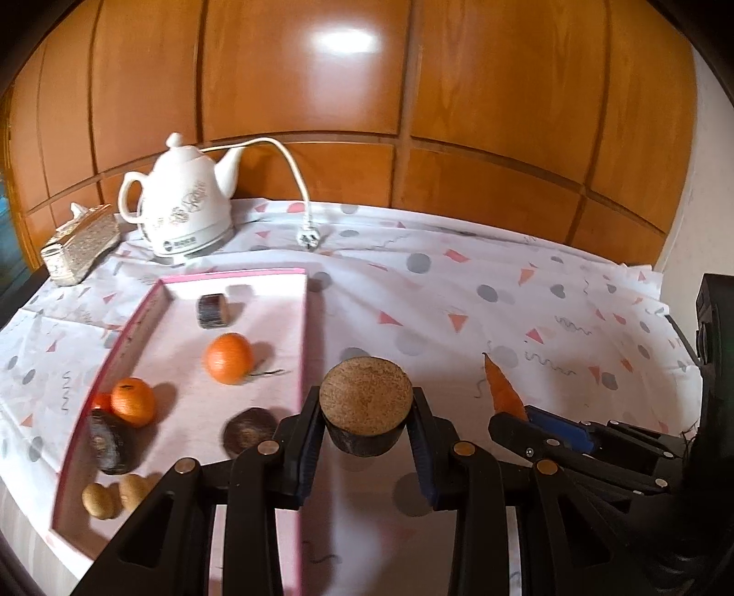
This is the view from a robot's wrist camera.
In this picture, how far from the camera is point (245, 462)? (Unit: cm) 6.8 cm
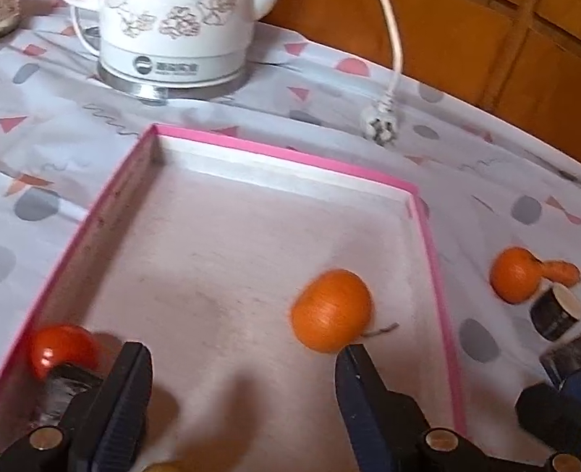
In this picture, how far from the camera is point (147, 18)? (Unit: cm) 32.4 cm
